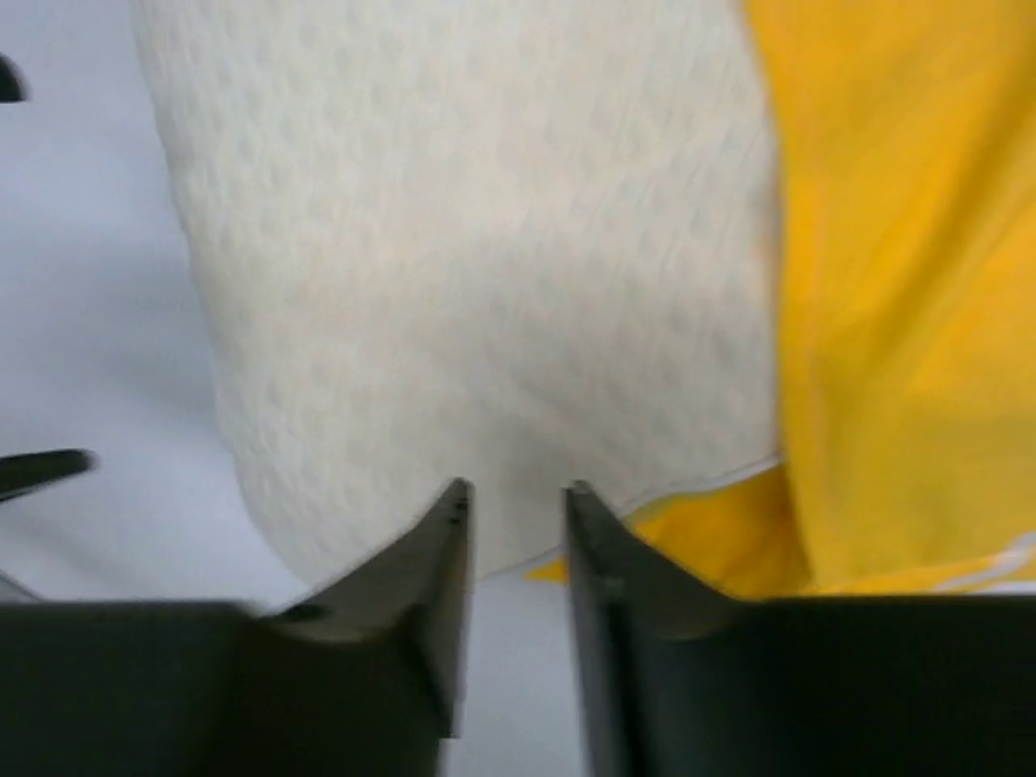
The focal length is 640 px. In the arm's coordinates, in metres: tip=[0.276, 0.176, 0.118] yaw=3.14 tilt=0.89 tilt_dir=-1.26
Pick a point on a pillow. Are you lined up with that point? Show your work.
Pillow: pixel (479, 222)
Where the gripper would land if it went straight down: (580, 465)
Error right in the image ≈ -0.029 m
Error up in the image ≈ 0.077 m
Image right, in the arm's axes = (cos(yaw), sin(yaw)) = (cos(3.14), sin(3.14)) = (-1.000, 0.002)
Image up, in the arm's axes = (-sin(yaw), cos(yaw)) = (-0.002, -1.000)
Move = error right × image right + error up × image up = -0.029 × (-1.000, 0.002) + 0.077 × (-0.002, -1.000) = (0.029, -0.077) m
Goal = tip + move = (0.276, 0.176) + (0.029, -0.077) = (0.305, 0.099) m
Length of the move = √(0.029² + (-0.077)²) = 0.082 m
Lined up (within 0.02 m)? 0.082 ≥ 0.02, so no
